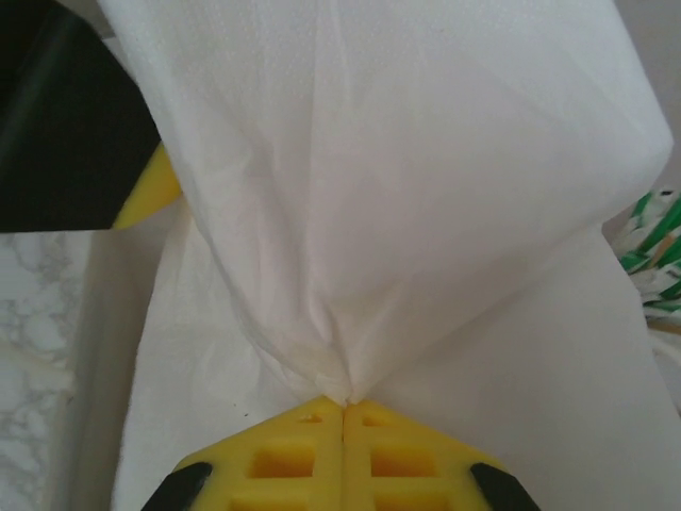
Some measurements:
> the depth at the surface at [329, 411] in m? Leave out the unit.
0.082
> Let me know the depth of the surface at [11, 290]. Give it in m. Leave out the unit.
0.373
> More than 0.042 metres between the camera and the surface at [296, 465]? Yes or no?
yes
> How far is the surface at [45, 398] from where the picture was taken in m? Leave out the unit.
0.346
